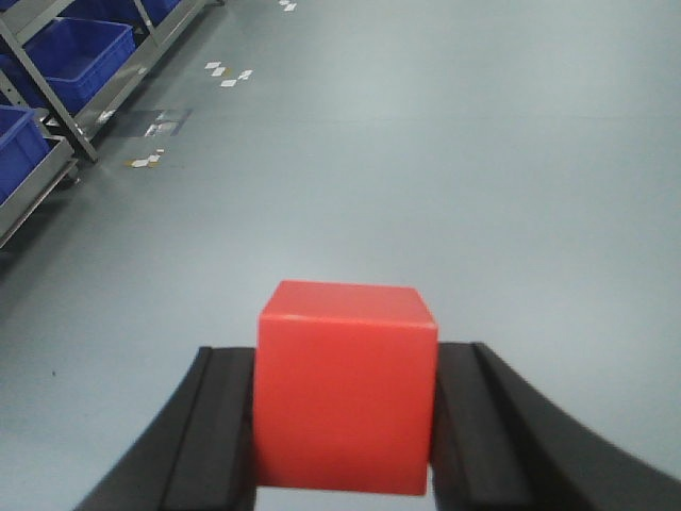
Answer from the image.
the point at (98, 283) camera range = 160.1cm
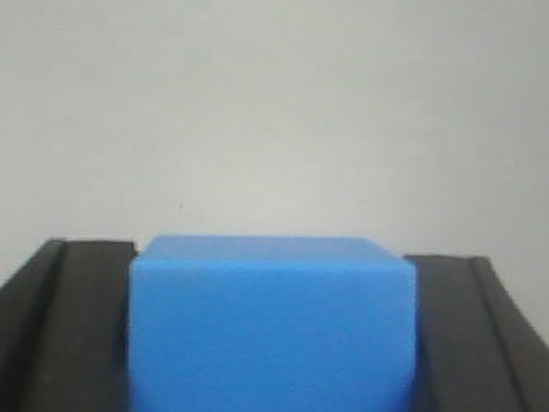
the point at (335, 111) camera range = 142.3cm
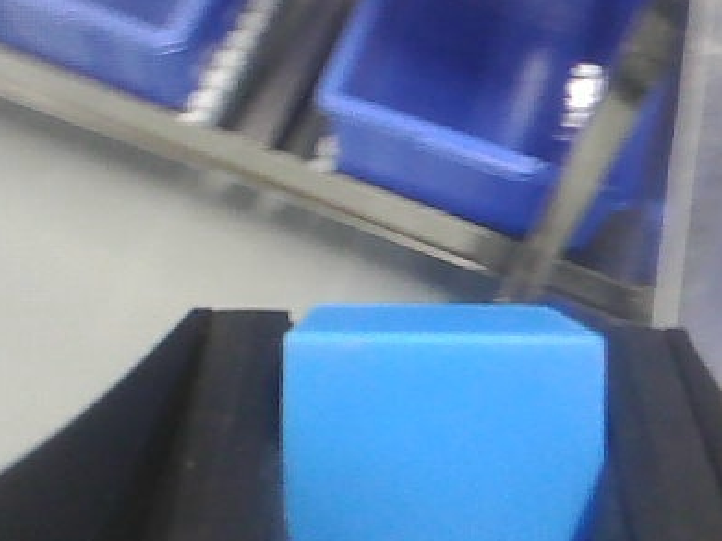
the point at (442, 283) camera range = 111.7cm
